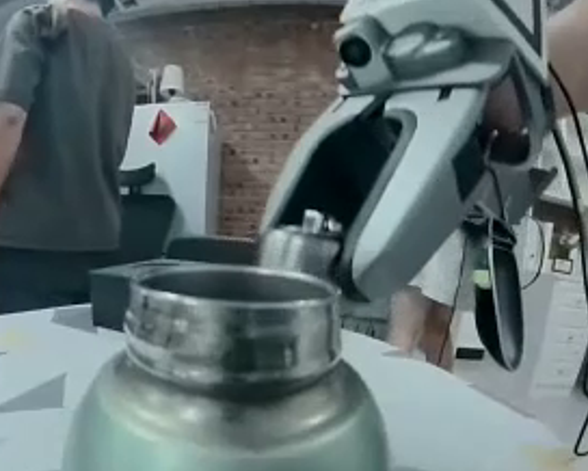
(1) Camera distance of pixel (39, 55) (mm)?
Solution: It's 543mm away.
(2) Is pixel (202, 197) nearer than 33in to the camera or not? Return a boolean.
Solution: false
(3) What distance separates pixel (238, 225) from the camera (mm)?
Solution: Close to 2351mm.
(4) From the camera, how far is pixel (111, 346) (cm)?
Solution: It's about 27.6cm away.
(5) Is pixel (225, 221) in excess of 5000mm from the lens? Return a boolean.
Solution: false
